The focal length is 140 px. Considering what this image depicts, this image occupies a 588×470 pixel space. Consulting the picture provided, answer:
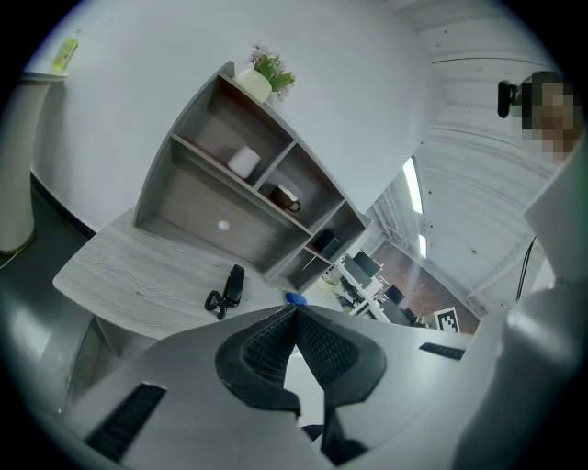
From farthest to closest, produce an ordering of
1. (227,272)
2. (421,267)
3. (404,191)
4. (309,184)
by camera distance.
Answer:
(421,267) → (404,191) → (309,184) → (227,272)

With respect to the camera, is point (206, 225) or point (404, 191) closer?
point (206, 225)

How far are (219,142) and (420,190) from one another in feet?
7.90

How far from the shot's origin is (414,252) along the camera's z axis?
368.1 centimetres

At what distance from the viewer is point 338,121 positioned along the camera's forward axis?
52.9cm

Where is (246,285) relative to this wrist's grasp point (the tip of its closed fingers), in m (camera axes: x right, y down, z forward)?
(-0.215, 0.161, 0.455)

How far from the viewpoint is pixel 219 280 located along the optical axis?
0.47m

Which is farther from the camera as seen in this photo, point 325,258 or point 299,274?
point 299,274

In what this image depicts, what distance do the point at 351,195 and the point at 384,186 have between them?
11.59 inches

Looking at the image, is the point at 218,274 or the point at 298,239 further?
the point at 298,239

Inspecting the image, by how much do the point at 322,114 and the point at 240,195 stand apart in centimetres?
51.6

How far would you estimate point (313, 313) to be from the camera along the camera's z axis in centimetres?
9.4

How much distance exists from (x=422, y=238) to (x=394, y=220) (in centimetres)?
87.8

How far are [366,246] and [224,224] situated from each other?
4.76m

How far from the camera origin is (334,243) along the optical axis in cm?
74.1

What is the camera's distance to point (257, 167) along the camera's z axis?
1.644 feet

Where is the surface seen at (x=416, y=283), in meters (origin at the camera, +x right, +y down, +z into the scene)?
(3.843, 1.498, 3.401)

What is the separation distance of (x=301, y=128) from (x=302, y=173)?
194mm

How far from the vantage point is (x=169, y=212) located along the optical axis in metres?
0.47

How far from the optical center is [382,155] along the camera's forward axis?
68.7 centimetres

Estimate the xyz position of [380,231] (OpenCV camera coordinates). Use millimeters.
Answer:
(2985, -137, 4342)

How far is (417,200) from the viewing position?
1.75 meters

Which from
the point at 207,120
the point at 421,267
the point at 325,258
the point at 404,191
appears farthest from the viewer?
the point at 421,267

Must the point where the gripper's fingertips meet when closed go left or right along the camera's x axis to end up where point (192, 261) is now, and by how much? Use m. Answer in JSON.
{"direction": "left", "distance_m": 0.385}

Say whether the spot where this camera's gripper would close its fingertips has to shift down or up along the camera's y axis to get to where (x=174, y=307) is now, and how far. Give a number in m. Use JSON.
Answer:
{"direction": "down", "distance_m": 0.137}

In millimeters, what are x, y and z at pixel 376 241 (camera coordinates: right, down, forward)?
(2912, 220, 4520)

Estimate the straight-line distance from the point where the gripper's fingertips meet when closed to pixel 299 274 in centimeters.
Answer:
80.9
